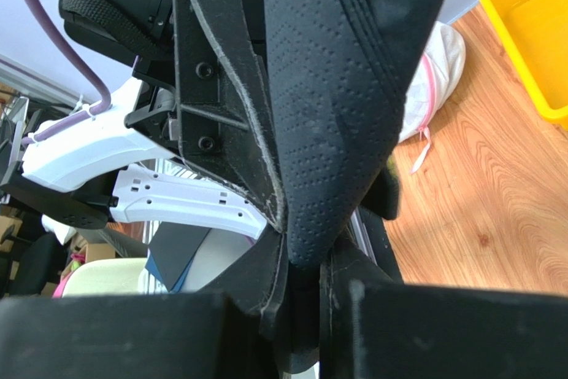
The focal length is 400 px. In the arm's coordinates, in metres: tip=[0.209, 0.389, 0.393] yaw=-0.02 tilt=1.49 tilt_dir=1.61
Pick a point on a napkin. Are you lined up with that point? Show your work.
Napkin: pixel (341, 93)
Where the gripper would land if lowered vertically: (539, 352)
Error right in the picture ≈ 0.056 m, after correcting for the viewing angle (in raw pixels, the point is left of the landing spot)
Error up in the picture ≈ -0.016 m, after correcting for the viewing angle (in raw pixels, the point is above the landing spot)
Picture right, in the arm's axes = (cos(yaw), sin(yaw)) = (cos(-0.02), sin(-0.02)) = (1.000, -0.020)
Picture up, in the arm's axes = (-sin(yaw), cos(yaw)) = (0.020, 1.000)
Move = error right · picture right + error up · picture up = 0.056 · (1.000, -0.020) + (-0.016) · (0.020, 1.000) = (0.056, -0.017) m
Goal = tip + move = (0.209, 0.389) + (0.056, -0.017) = (0.265, 0.372) m
Distance to move = √(0.056² + (-0.017)²) = 0.059 m
Lined up (within 0.02 m)? 0.059 ≥ 0.02, so no
